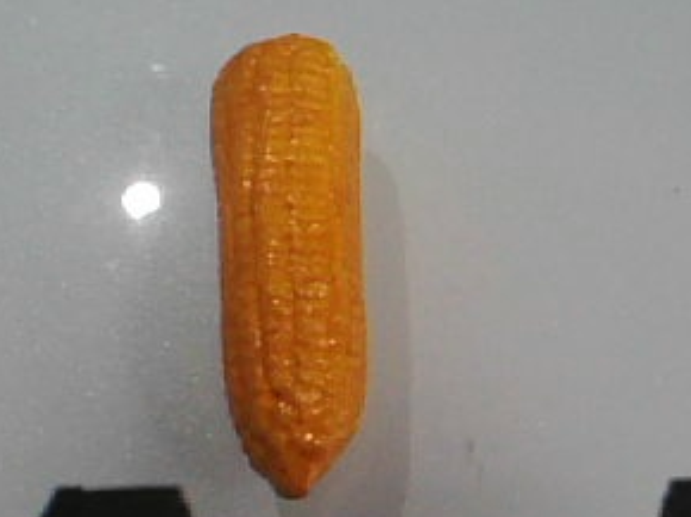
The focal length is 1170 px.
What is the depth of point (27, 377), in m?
0.343
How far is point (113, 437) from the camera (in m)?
0.334
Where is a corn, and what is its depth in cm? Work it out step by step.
Position in the image: (287, 127)
Endpoints: (282, 36), (298, 496)
Span in pixels = √((298 − 282)² + (496 − 36)²) = 460 px
Real span ≈ 13.2 cm
Depth = focal length × real span / span in pixels = 1170 × 13.2 / 460 = 33.6 cm
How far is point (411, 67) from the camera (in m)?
0.388
